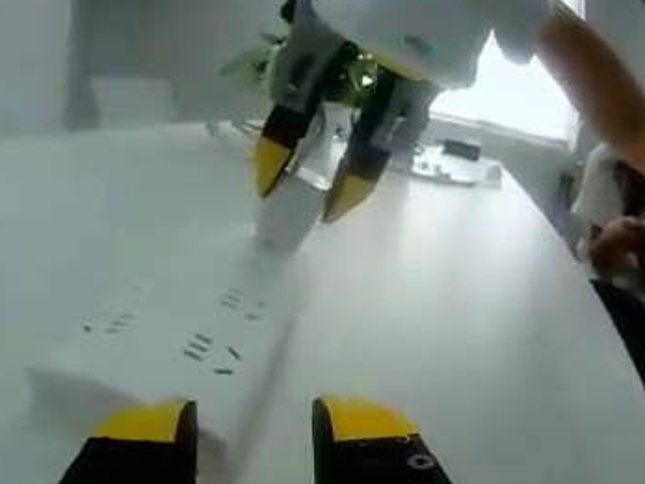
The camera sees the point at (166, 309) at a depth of 169 millimetres.
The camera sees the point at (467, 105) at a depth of 1902 millimetres.
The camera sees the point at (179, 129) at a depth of 1105 millimetres.
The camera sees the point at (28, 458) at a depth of 102 millimetres.
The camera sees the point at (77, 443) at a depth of 119 millimetres.
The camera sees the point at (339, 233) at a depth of 417 millimetres.
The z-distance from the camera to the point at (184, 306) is 175 millimetres.
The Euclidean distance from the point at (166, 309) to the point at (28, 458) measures 94 millimetres.
